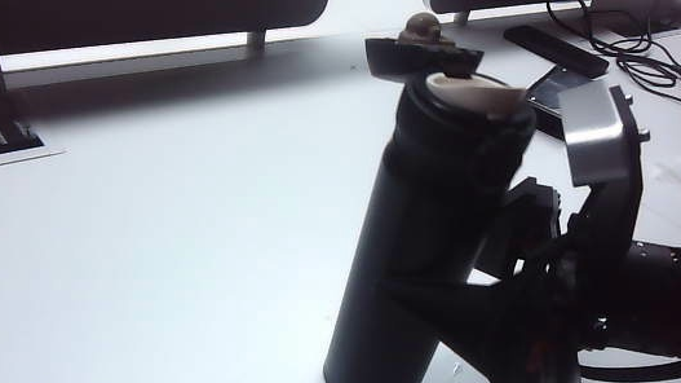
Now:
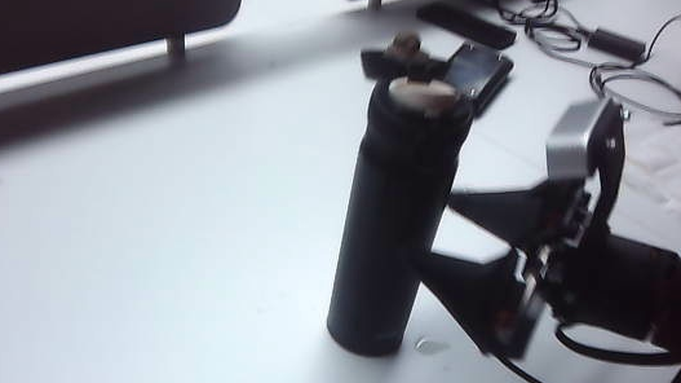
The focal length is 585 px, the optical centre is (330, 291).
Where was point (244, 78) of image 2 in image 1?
[321, 79]
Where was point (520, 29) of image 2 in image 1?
[611, 60]
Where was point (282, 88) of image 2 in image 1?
[361, 92]
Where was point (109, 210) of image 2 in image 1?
[173, 194]
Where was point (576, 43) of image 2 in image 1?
[671, 80]
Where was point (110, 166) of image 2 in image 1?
[178, 149]
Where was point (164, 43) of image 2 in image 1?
[244, 35]
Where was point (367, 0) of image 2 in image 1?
[453, 16]
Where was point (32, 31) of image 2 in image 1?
[114, 4]
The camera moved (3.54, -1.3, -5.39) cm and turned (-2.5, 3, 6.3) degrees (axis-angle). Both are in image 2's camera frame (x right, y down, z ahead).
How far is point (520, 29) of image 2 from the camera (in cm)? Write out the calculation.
Same point in image 1: (611, 60)
Lens distortion: small
Without the rotation = (611, 60) rotated by (2.5, -3, -6.3) degrees = (551, 8)
Shift in x = 551 - 520 = 31 px
Pixels from centre = 551 - 330 = 221 px
Depth = (focal length * move right - pixels from centre * move ahead) / shift = (585 * 3.54 - 221 * (-5.39)) / 31 = (2070.9 - (-1191.19)) / 31 = 3262.09 / 31 = 105.2 cm
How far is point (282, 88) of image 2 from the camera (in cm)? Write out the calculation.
Same point in image 1: (361, 92)
Lens distortion: small
Without the rotation = (361, 92) rotated by (2.5, -3, -6.3) degrees = (307, 63)
Shift in x = 307 - 282 = 25 px
Pixels from centre = 307 - 330 = -23 px
Depth = (focal length * move right - pixels from centre * move ahead) / shift = (585 * 3.54 - (-23) * (-5.39)) / 25 = (2070.9 - 123.97) / 25 = 1946.93 / 25 = 77.9 cm
